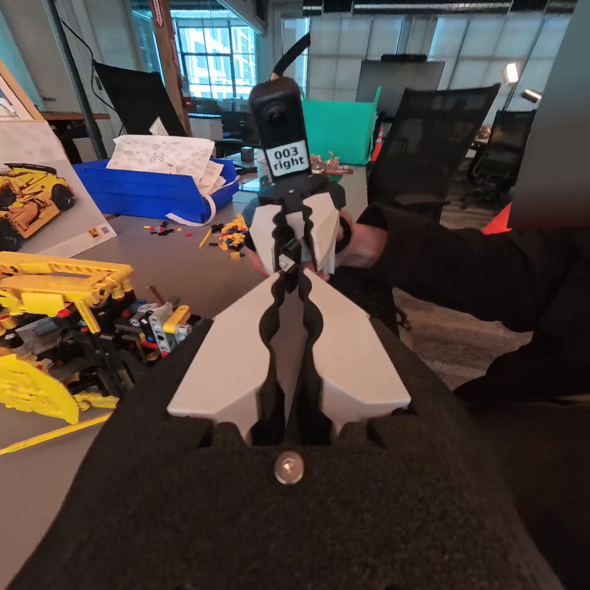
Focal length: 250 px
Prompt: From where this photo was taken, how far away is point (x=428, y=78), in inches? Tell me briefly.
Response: The distance between the lens and point (x=428, y=78) is 182.5 inches.

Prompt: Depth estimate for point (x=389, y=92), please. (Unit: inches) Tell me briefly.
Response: Point (x=389, y=92) has a depth from the camera of 190.5 inches.

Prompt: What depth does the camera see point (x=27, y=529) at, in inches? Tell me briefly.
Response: The depth of point (x=27, y=529) is 5.9 inches.

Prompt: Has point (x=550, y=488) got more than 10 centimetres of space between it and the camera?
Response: Yes

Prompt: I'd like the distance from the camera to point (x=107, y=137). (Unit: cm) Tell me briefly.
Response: From the lens, point (x=107, y=137) is about 374.1 centimetres away.

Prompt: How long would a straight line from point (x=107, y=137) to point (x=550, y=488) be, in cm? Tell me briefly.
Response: distance from point (x=107, y=137) to point (x=550, y=488) is roughly 532.6 centimetres

